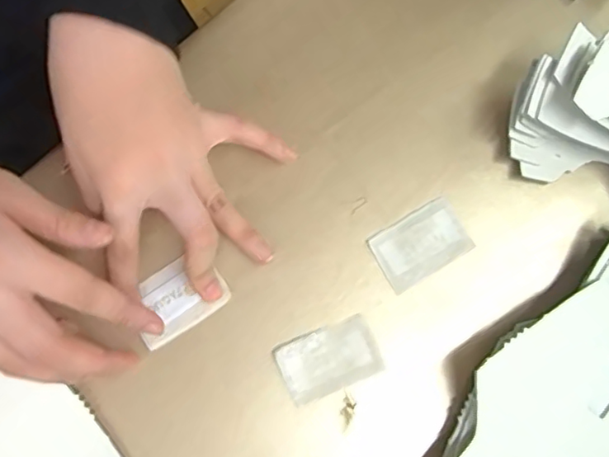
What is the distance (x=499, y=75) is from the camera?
0.348 m

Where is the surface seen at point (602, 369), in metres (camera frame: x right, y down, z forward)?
(0.159, 0.075, 0.301)

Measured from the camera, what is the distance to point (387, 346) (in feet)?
1.036

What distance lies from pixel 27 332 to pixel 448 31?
29.4 centimetres

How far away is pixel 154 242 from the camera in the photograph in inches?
12.85

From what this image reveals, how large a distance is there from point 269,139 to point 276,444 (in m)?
0.168

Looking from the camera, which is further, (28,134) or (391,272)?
(28,134)

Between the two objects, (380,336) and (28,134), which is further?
(28,134)

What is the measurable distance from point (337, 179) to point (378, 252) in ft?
0.162

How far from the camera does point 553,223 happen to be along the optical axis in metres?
0.334

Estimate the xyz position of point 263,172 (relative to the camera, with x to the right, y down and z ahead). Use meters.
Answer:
(-0.024, -0.033, 0.330)

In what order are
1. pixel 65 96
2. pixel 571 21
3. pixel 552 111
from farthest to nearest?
pixel 571 21, pixel 552 111, pixel 65 96

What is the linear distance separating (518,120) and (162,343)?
9.26 inches

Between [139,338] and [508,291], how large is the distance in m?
0.210

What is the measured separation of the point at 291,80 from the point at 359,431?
208 mm

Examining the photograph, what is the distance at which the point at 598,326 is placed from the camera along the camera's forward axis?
302 millimetres

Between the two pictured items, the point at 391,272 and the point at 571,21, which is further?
the point at 571,21

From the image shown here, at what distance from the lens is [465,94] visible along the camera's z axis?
34.7 cm

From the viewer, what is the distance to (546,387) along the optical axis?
0.970 feet

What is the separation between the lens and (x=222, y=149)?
1.083 feet

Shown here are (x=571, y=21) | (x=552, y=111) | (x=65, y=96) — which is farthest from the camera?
(x=571, y=21)

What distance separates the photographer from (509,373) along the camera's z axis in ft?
0.963

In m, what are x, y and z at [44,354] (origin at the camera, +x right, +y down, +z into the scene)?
(-0.124, 0.060, 0.268)
